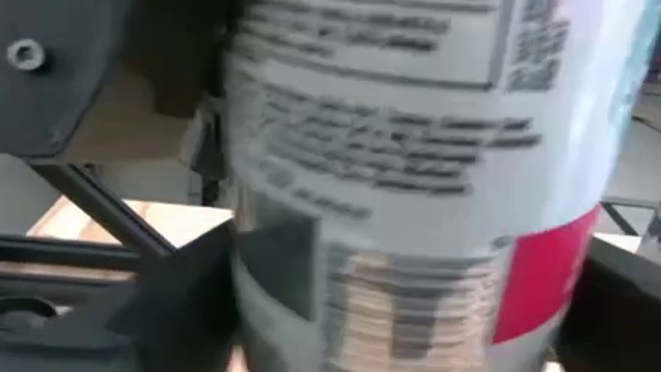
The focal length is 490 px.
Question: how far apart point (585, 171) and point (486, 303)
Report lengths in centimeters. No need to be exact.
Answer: 2

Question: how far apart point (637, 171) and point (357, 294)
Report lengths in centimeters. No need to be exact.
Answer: 334

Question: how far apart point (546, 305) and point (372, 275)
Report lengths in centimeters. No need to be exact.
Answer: 3

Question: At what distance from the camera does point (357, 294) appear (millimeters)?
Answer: 65

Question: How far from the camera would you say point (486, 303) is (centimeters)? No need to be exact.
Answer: 6

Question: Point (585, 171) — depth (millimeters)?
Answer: 60

